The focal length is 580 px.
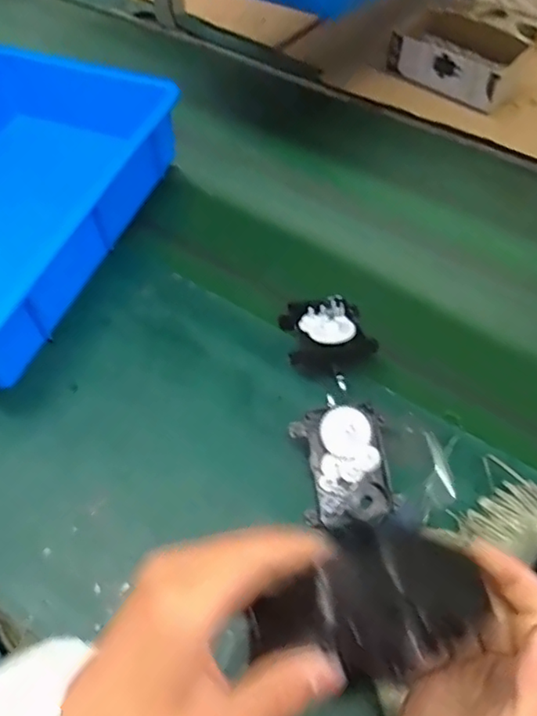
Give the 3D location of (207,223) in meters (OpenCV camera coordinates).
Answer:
(-0.078, -0.171, 0.738)

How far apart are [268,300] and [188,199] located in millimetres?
162

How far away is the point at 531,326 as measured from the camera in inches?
29.27

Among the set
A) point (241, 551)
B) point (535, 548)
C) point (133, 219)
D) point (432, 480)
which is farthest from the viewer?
point (133, 219)

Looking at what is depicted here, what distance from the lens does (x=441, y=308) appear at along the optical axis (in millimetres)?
794

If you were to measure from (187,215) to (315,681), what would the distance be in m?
0.58

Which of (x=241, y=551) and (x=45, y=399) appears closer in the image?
(x=241, y=551)

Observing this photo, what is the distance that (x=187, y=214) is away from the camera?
721mm

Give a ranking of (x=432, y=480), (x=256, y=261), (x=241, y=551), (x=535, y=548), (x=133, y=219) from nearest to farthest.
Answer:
(x=241, y=551), (x=535, y=548), (x=432, y=480), (x=133, y=219), (x=256, y=261)

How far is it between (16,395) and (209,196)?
347 mm

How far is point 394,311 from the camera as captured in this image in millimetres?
804

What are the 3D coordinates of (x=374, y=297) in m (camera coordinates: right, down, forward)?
(0.147, -0.084, 0.806)

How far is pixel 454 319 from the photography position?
0.79m

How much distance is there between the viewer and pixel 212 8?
37.40 inches

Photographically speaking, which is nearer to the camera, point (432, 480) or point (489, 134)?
point (432, 480)

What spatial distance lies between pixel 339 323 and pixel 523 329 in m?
0.34

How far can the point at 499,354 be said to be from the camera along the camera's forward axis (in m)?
0.76

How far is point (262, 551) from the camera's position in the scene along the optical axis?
254mm

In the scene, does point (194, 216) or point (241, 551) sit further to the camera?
point (194, 216)

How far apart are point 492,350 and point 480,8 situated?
531 mm

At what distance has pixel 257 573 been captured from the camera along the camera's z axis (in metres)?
0.25

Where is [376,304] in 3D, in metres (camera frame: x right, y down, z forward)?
(0.150, -0.075, 0.807)

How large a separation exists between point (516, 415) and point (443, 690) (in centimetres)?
51.1
